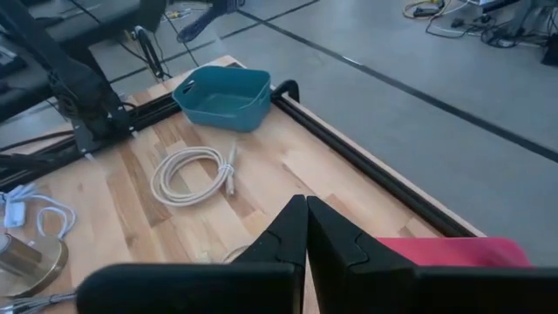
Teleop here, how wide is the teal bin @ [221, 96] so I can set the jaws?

Approx. 22.4 centimeters

